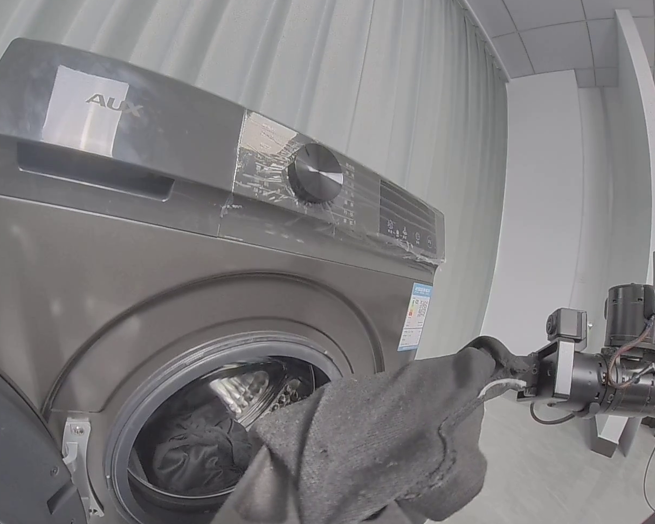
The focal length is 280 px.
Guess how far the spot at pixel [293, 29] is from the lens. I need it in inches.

31.7 in.

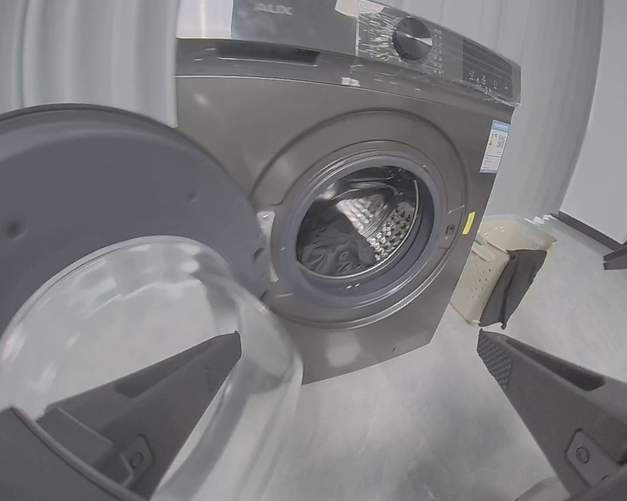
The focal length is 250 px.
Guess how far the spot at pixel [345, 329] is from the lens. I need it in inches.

22.4 in.

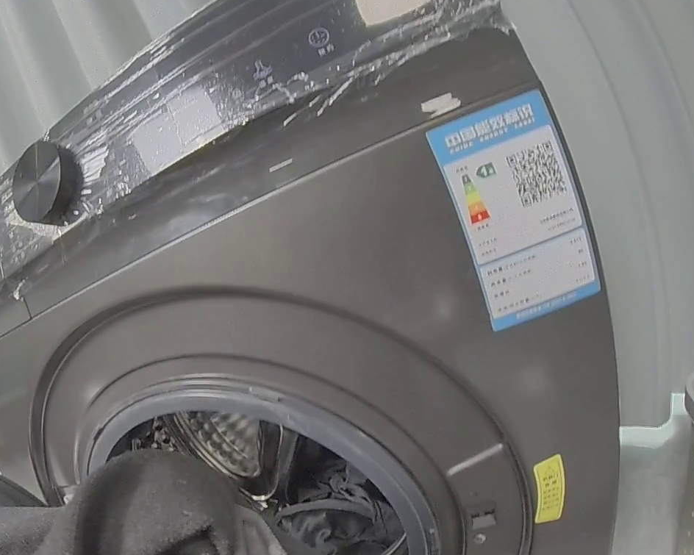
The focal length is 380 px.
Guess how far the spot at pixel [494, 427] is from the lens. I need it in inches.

9.3 in.

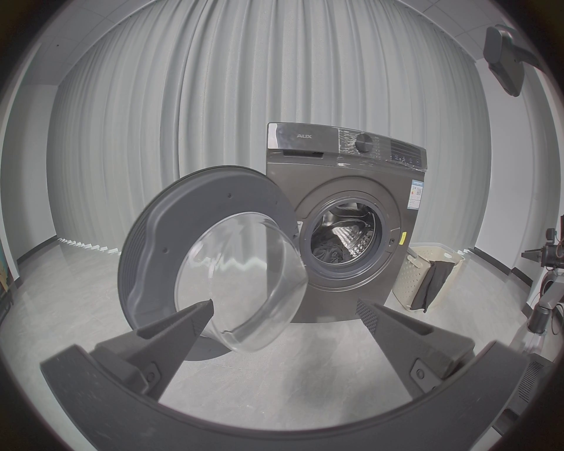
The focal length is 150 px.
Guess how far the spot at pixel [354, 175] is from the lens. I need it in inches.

17.6 in.

